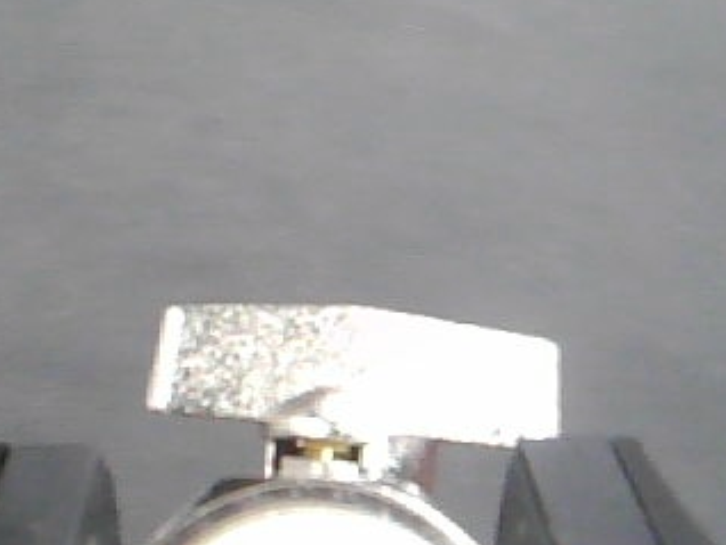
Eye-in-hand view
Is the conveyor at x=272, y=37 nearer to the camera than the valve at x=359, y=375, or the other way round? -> The valve.
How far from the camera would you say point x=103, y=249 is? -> Around 533 mm.
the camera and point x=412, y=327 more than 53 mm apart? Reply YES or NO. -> YES.
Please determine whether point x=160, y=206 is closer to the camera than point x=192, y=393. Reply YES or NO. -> NO.
